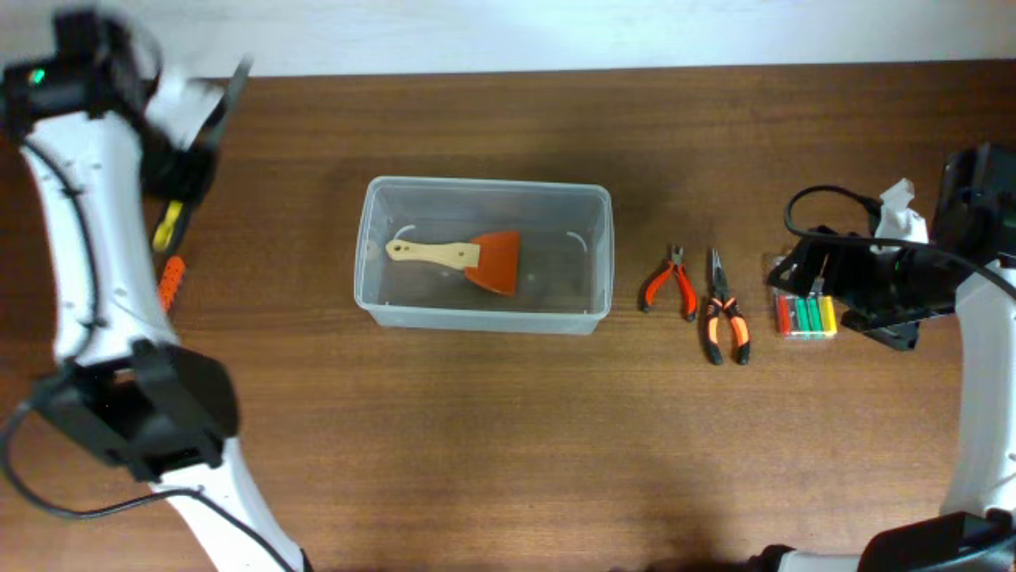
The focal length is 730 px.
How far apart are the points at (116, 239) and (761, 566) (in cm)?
63.5
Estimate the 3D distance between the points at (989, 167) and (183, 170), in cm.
69.7
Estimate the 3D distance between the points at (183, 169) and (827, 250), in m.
0.612
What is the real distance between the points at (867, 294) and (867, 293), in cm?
0.2
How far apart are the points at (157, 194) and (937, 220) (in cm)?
70.3
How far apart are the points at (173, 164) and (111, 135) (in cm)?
16.2
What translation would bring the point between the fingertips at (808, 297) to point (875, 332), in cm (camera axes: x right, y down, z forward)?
3.0, 3.1, -7.8
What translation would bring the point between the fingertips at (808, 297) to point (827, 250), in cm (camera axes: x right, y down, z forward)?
-1.6, -4.6, -8.1
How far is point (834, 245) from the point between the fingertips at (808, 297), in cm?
9.6
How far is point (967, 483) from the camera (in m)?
0.438
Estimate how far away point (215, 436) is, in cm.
53.6
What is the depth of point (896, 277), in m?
0.614
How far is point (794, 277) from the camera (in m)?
0.669
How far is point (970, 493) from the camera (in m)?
0.429
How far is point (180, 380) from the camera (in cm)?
47.6
